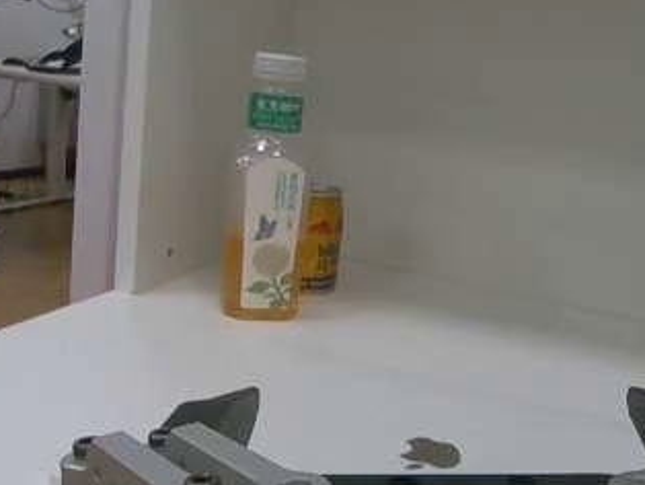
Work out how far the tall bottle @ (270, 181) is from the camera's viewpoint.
23.8 inches

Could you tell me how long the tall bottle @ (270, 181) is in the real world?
8.0 inches

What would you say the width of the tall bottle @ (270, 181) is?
2.3 inches

